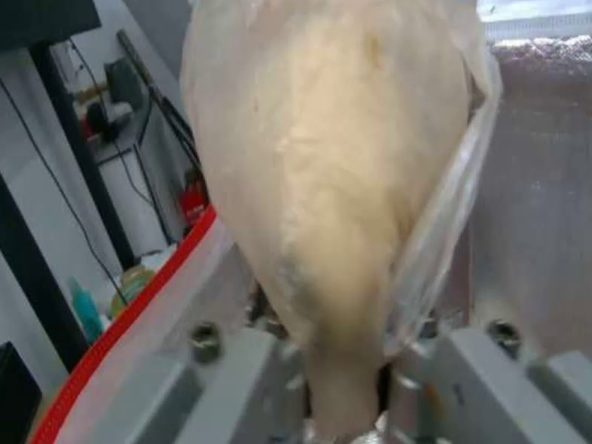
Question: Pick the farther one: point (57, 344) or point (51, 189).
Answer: point (51, 189)

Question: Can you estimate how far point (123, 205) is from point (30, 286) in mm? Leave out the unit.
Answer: 890

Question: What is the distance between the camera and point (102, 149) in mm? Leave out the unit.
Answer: 1586

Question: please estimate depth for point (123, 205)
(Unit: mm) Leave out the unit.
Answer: 1557

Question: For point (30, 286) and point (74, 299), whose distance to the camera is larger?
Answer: point (74, 299)

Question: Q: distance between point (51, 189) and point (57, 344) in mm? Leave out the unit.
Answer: 379

